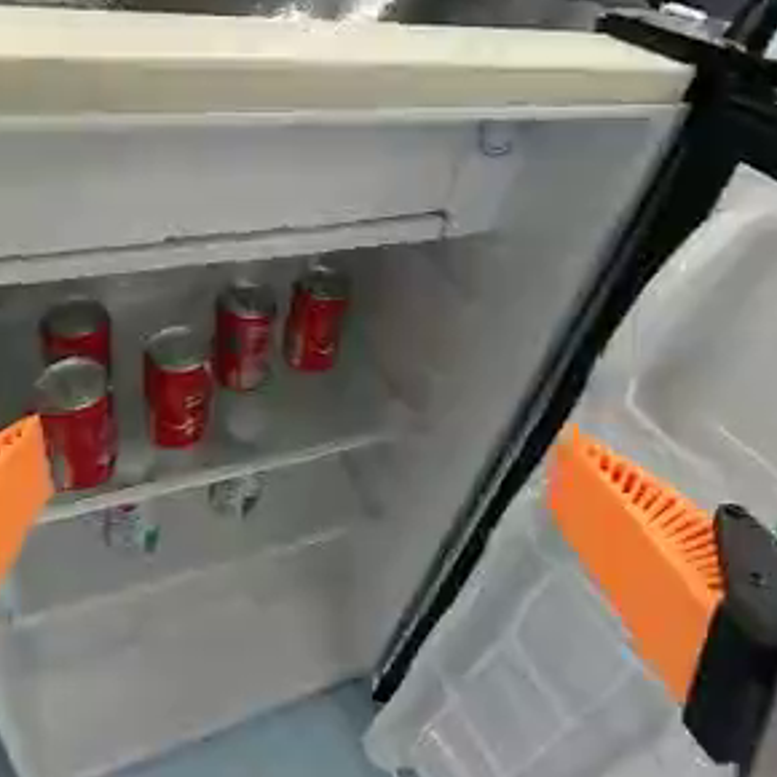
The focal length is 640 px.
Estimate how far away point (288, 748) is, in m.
0.77
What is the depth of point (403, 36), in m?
0.30
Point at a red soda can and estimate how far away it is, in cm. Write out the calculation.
Position in the image: (245, 312)
Edge pixels: (245, 279), (245, 389)
Span in the image = 389 - 279 = 110 px
Real span ~ 10.7 cm
Distance = focal length * real span / span in the image = 640 * 10.7 / 110 = 62.3 cm
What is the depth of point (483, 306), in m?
0.52
